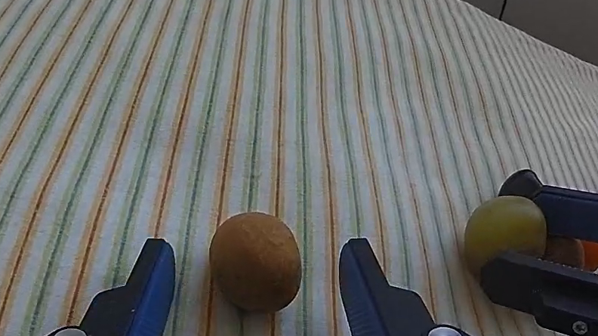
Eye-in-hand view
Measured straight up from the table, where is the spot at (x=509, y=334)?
Its height is 0.0 cm.
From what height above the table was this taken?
It's 12.2 cm up.
